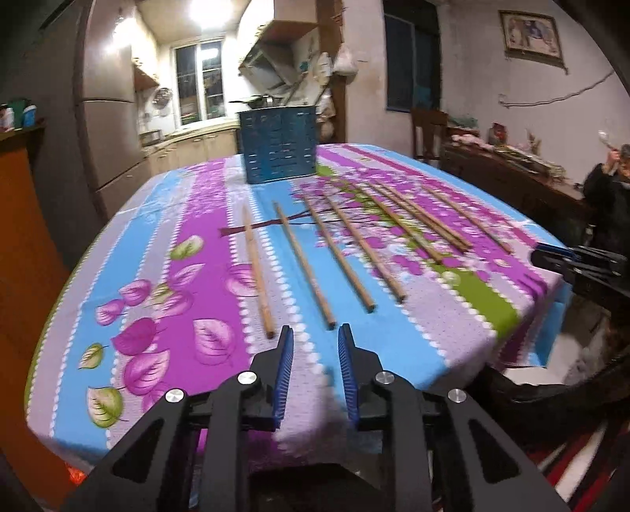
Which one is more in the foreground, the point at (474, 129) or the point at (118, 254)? The point at (118, 254).
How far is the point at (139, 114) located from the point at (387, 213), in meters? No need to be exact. 3.7 m.
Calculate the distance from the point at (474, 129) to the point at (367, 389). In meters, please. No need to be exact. 2.5 m.
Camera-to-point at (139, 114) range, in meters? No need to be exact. 2.2 m.
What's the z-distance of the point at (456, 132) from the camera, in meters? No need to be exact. 1.6 m.
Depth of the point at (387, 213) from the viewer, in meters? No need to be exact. 0.3 m.
